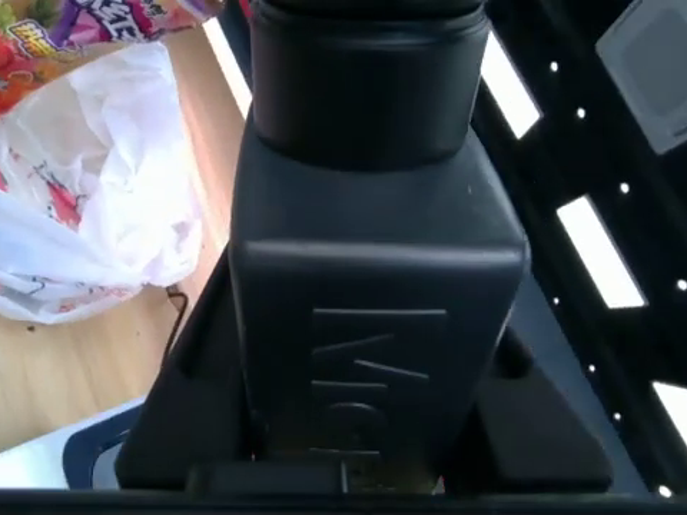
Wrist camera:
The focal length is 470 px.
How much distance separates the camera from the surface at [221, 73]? About 610 mm.
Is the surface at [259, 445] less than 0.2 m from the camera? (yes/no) Yes.
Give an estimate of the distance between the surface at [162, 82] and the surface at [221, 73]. About 227 mm.
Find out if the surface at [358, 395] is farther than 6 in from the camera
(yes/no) No.
